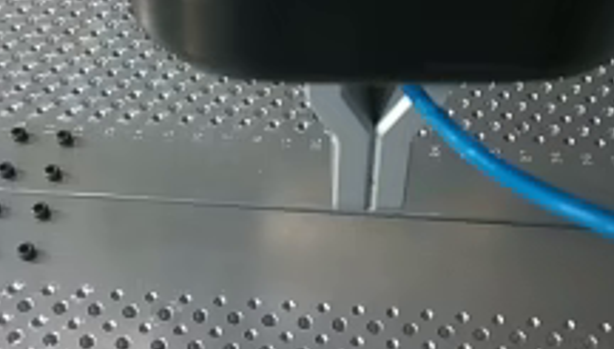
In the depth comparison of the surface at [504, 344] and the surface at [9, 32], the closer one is the surface at [504, 344].
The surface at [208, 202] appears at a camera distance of 54.5 centimeters.
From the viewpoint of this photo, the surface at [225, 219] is 53.7 centimeters away.
